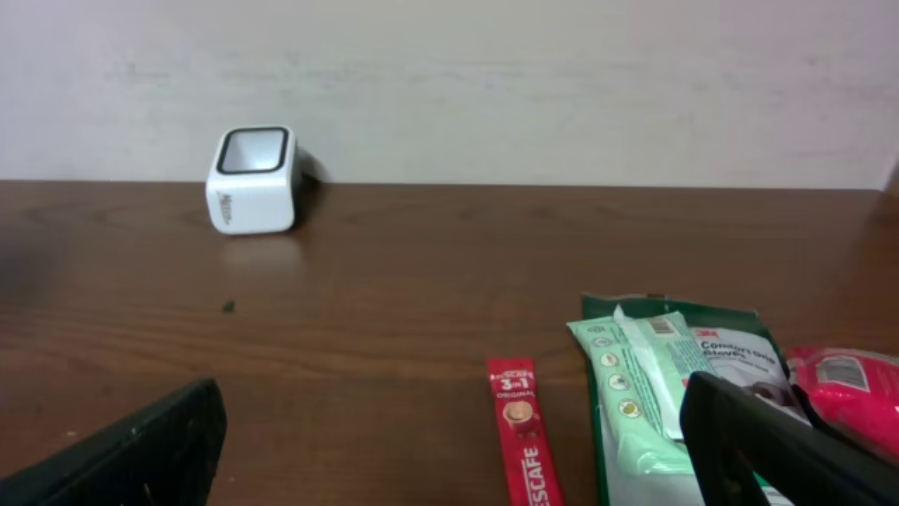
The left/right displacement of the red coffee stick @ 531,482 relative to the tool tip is two inches to the right.
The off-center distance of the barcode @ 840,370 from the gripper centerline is nine inches to the right.
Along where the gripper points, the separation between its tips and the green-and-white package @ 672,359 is six inches.
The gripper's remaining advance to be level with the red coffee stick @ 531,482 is four inches.
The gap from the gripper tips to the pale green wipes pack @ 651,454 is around eight inches.
